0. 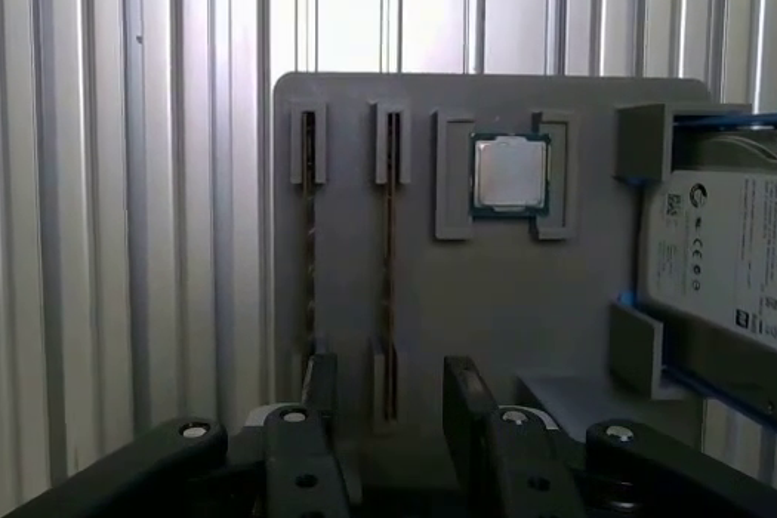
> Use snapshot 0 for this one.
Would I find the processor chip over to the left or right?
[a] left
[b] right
b
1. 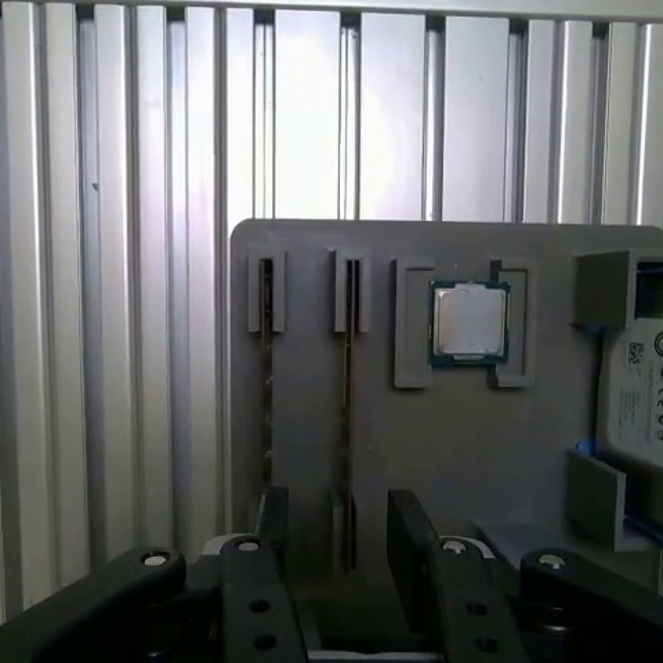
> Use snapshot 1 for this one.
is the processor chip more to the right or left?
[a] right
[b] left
a
